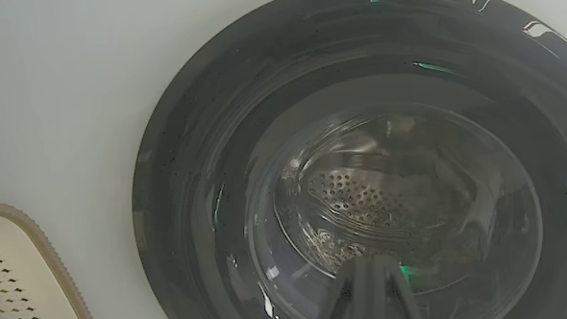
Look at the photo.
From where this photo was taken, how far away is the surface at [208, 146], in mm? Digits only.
417
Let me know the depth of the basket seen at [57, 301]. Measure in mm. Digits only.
508
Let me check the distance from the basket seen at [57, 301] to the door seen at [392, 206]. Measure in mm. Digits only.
345
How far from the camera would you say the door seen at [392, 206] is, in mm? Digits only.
475
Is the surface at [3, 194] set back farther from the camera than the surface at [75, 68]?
yes
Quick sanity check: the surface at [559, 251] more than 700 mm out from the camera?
no
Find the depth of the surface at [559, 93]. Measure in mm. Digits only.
326
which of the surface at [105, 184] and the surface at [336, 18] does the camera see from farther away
surface at [105, 184]
